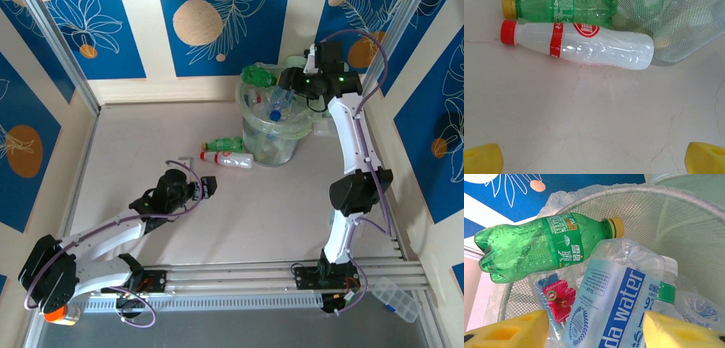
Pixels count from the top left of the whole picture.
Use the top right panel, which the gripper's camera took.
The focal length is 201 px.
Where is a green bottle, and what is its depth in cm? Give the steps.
Pixel: (569, 3)
Edges: (515, 3), (616, 9)
Apparent span = √((616 − 515)² + (9 − 3)²) = 101 px
True span ≈ 14.8 cm
Distance = focal length × true span / apparent span = 201 × 14.8 / 101 = 29.5 cm
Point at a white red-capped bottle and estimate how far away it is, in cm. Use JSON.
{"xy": [590, 48], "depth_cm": 25.9}
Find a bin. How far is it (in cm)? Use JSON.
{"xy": [682, 7], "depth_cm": 25.7}
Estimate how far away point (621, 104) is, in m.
0.291
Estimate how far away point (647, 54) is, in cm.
27.9
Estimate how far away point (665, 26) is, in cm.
28.8
